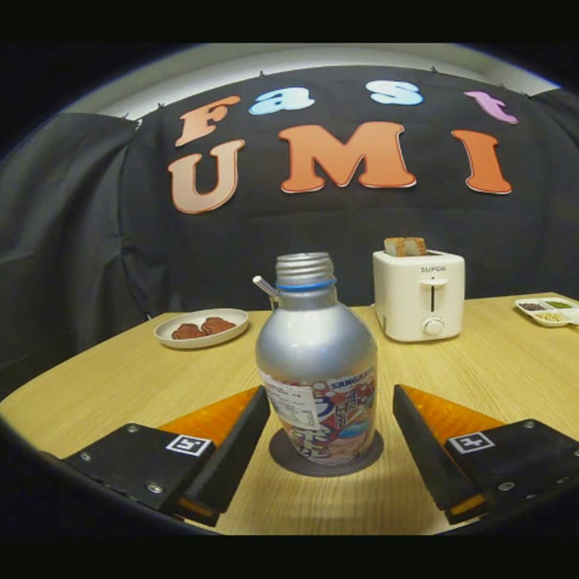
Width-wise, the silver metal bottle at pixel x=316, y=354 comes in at 6.6 cm.
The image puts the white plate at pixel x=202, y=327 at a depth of 53.8 cm.
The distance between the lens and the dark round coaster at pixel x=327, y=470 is 16.2 cm.
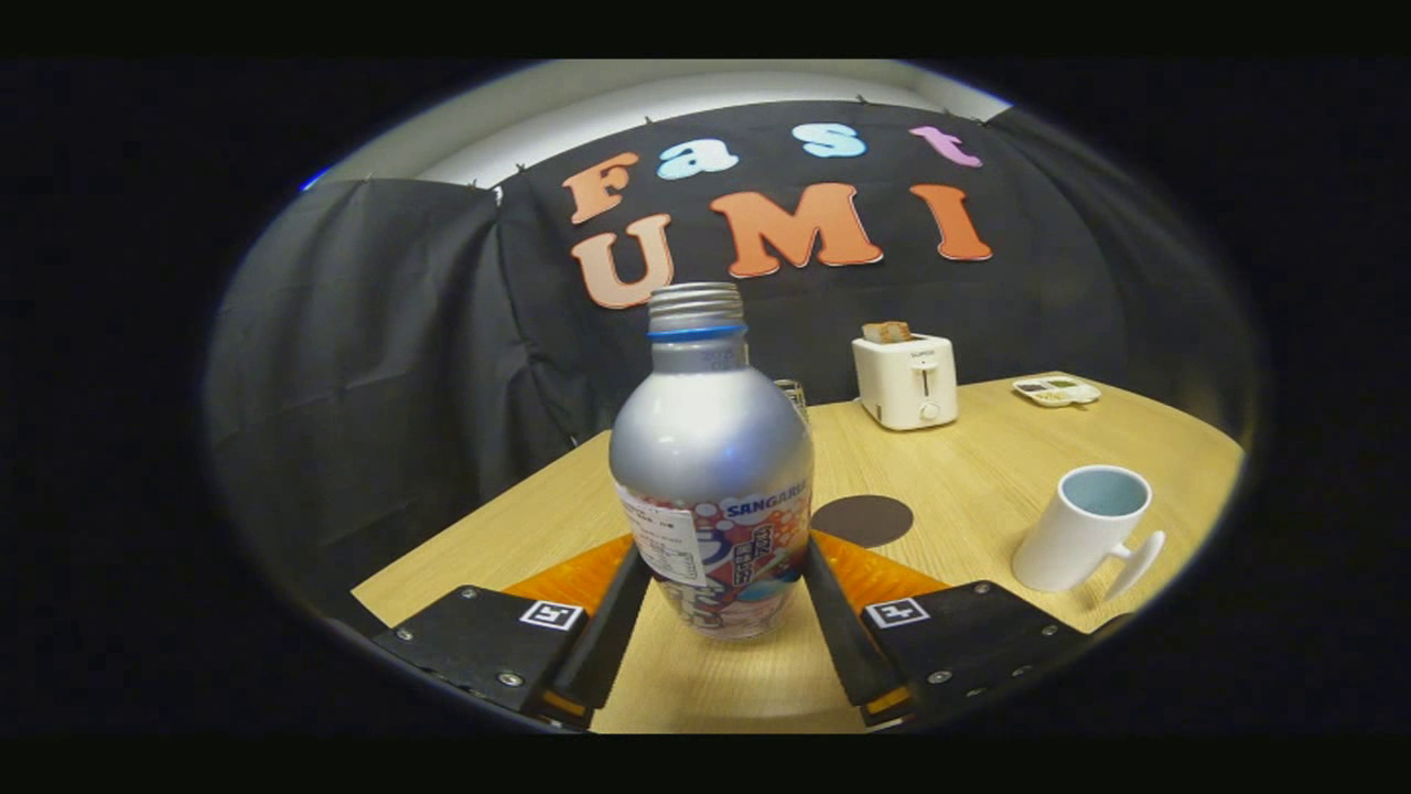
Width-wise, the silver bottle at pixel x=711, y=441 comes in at 5.7 cm.
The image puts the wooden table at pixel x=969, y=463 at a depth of 35.9 cm.
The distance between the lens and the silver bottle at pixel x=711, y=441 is 8.9 cm.
